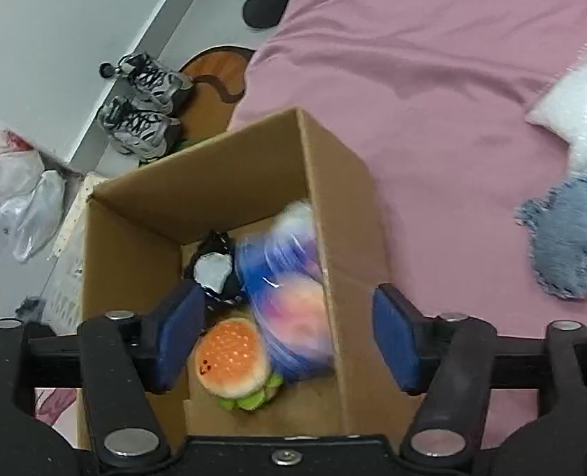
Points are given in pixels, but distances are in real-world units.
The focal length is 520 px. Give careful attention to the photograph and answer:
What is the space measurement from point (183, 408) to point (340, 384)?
0.539 ft

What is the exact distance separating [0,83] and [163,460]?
1.234 meters

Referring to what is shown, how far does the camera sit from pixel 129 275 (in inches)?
12.26

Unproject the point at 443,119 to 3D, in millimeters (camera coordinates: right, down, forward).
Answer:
(92, -71, 304)

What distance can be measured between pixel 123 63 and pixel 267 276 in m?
1.030

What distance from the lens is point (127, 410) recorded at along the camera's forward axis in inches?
2.63

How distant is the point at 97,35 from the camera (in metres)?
1.182

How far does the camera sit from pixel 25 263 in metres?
1.241

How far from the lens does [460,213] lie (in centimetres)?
28.2

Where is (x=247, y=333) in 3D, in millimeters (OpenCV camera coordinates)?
(-26, 54, 290)

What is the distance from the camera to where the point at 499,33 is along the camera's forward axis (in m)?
0.301

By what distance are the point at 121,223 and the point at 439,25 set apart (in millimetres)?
252

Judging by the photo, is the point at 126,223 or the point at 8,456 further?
the point at 126,223

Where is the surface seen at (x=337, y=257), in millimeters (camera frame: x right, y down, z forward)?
(18, 8, 220)

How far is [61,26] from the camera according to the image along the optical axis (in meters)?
1.096

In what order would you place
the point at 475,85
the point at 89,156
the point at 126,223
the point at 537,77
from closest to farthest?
the point at 537,77
the point at 475,85
the point at 126,223
the point at 89,156

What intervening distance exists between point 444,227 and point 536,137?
0.074 meters

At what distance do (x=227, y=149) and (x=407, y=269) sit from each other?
0.389 feet

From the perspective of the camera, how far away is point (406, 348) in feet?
0.333

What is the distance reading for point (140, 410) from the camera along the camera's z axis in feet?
0.219

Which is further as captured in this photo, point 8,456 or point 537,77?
point 537,77

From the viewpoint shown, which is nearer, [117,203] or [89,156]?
[117,203]

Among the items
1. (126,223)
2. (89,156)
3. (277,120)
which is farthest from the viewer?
(89,156)
